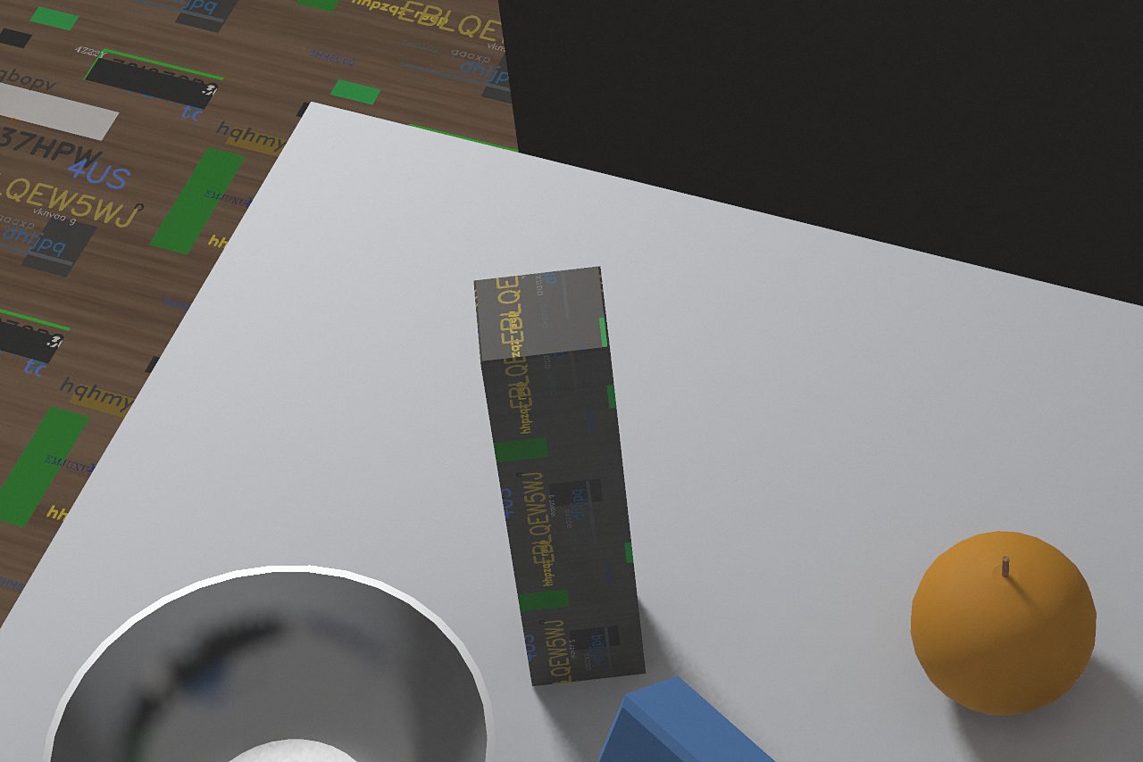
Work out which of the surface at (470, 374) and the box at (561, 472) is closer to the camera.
box at (561, 472)
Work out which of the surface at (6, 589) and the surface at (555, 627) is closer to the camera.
surface at (555, 627)
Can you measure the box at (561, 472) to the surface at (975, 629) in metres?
0.16
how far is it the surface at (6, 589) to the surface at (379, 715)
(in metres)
0.97
